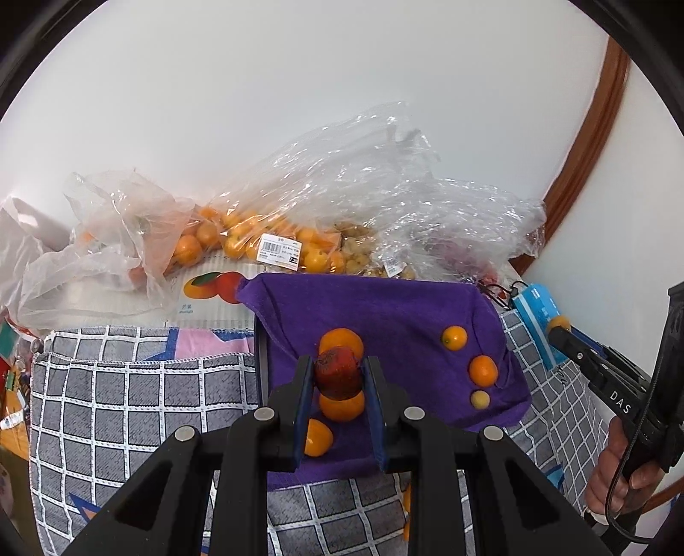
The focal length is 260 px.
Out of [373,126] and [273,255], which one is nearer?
[373,126]

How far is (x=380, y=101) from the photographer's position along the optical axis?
0.952 ft

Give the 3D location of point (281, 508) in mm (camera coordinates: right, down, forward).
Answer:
(-47, 176, 165)

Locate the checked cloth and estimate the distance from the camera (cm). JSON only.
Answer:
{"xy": [128, 398], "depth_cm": 17.9}

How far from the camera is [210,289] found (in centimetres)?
28.9

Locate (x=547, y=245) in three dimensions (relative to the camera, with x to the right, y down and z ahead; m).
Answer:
(0.568, -0.142, 0.539)

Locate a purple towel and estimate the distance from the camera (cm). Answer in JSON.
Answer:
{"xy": [385, 312], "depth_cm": 33.3}

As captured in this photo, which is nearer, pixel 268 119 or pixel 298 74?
pixel 298 74

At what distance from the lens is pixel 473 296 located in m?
0.369

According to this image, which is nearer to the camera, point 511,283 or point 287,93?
point 287,93

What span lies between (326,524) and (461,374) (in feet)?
0.773

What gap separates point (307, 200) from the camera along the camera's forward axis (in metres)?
0.316

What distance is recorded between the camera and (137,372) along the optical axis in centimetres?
19.8

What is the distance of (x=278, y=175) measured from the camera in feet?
0.922

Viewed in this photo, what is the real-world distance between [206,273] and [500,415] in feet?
1.290

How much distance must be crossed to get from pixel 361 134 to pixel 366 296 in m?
0.192

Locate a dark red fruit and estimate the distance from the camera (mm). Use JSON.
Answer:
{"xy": [338, 373], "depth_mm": 109}

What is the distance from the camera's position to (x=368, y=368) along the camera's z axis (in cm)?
10.7

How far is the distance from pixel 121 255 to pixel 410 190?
349 mm

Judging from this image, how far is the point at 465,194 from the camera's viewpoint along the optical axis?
0.945ft
